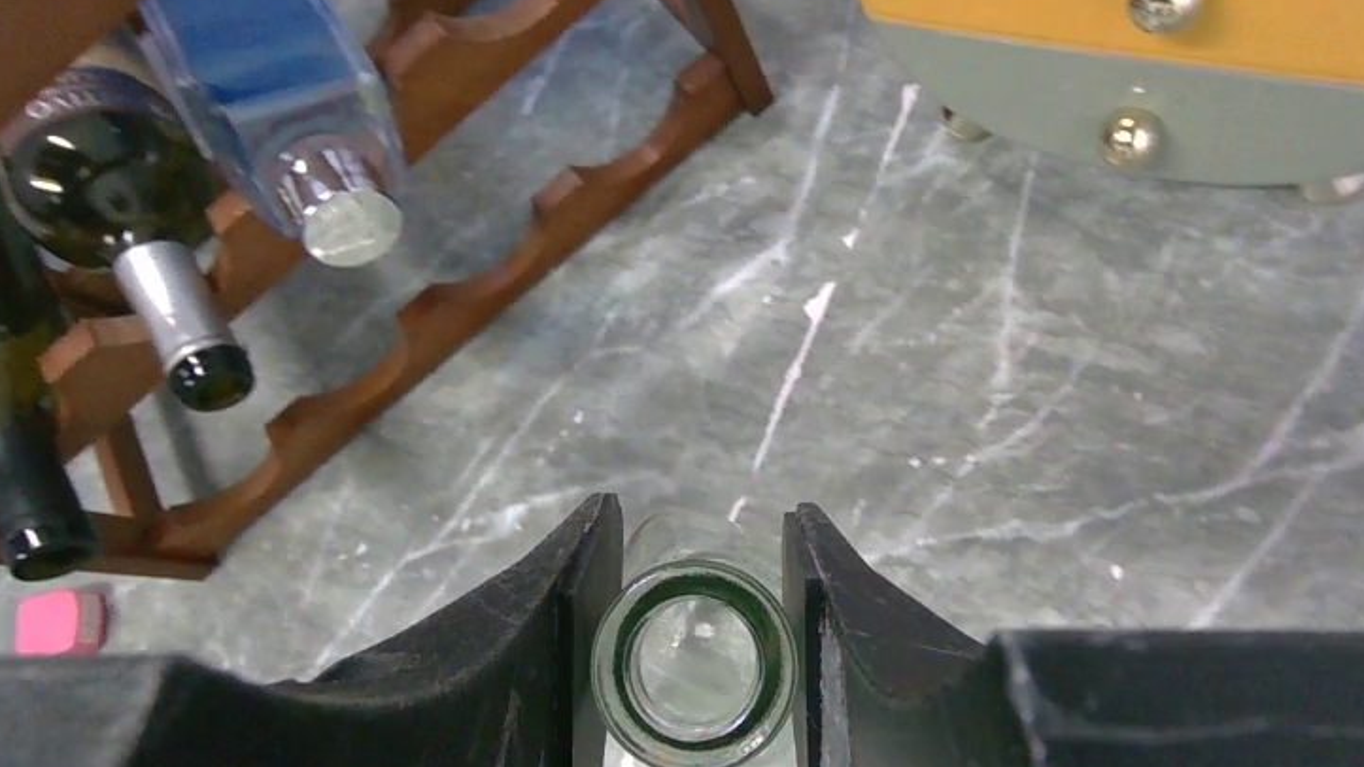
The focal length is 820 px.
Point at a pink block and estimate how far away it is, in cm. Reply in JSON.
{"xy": [61, 622], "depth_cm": 47.9}
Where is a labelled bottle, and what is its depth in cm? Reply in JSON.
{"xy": [99, 159], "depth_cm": 33.1}
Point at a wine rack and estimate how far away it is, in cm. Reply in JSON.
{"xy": [450, 55], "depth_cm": 32.0}
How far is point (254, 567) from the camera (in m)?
0.467
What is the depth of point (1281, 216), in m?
0.347
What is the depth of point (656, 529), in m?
0.397
